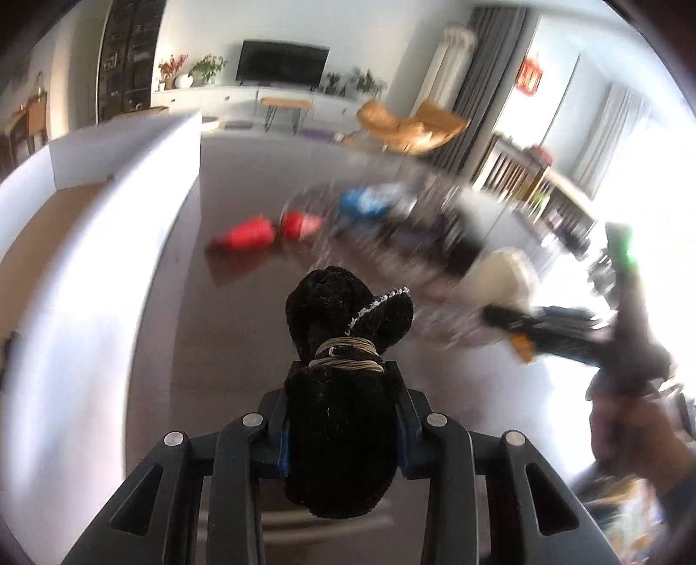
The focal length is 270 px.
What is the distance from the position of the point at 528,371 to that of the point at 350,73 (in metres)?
2.910

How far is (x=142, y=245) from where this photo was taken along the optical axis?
169 millimetres

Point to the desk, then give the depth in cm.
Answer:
(226, 339), 17.8 cm

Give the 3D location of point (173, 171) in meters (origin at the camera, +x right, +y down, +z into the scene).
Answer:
(-0.171, -0.129, 0.210)

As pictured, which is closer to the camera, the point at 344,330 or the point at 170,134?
the point at 344,330

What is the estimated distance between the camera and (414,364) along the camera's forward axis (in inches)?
7.95

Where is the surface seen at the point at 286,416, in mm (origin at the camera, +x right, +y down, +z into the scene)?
(-18, 39, 82)

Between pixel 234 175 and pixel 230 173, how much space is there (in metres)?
0.010

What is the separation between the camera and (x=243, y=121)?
2.063 metres

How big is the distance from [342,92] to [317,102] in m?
0.317

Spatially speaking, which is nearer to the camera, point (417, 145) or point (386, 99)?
point (417, 145)

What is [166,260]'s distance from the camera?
0.209 metres

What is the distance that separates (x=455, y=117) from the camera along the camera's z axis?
176.2 centimetres

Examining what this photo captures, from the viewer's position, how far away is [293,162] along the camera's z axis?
0.405 meters

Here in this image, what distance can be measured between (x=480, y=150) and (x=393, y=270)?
259.6 cm

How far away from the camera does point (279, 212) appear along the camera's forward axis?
0.958 feet

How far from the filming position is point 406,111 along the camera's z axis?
2322 mm

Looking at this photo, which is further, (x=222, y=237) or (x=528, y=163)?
(x=528, y=163)
